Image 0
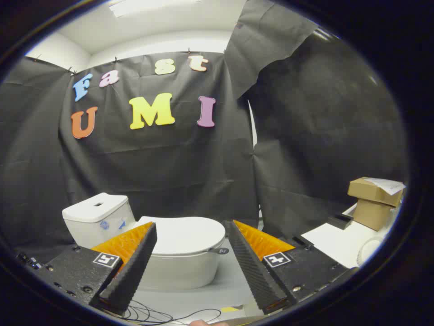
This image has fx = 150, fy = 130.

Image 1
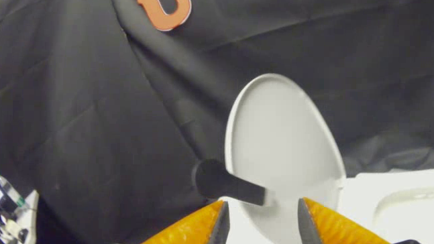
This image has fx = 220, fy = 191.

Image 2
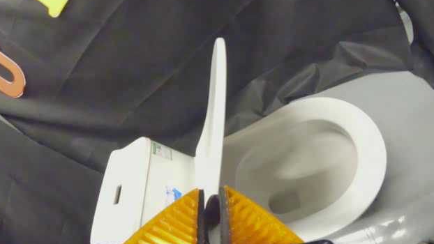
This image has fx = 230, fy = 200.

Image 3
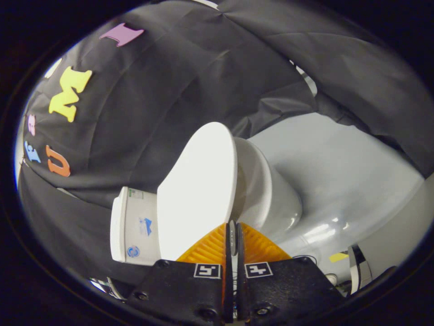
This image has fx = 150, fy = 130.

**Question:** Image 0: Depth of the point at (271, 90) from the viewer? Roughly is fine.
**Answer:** 775 mm

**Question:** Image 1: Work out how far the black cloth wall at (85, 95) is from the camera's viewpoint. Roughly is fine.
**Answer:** 999 mm

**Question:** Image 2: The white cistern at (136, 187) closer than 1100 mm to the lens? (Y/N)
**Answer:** Y

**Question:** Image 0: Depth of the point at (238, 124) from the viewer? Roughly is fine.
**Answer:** 1191 mm

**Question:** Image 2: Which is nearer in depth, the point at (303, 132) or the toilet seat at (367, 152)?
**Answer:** the toilet seat at (367, 152)

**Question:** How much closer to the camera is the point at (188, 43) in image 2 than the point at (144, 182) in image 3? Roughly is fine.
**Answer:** 288 mm

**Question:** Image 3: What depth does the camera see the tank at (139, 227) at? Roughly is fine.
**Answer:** 431 mm

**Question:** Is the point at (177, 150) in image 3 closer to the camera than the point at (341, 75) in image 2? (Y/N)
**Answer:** N

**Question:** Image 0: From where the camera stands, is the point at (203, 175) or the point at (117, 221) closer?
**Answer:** the point at (117, 221)

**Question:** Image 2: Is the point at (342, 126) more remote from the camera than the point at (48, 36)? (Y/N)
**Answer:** N

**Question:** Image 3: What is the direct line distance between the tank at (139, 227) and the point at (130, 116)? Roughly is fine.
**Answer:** 737 mm

